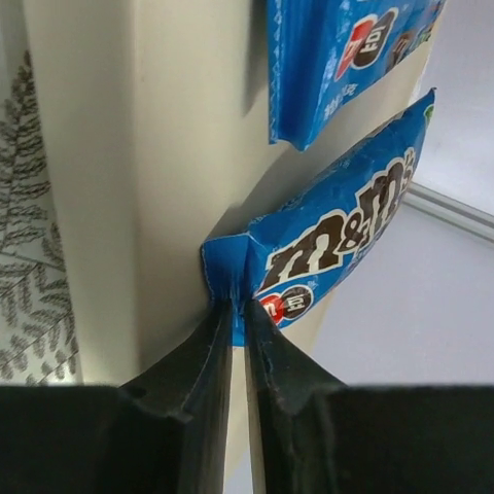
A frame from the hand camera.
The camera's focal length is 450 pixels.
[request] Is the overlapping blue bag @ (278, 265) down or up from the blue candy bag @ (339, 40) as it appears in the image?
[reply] Down
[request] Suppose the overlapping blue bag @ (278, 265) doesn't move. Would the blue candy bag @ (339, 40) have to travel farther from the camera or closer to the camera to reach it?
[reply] Farther
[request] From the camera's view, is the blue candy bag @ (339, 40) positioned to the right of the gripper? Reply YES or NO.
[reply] YES
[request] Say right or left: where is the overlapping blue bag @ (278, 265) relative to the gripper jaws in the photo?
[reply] Right
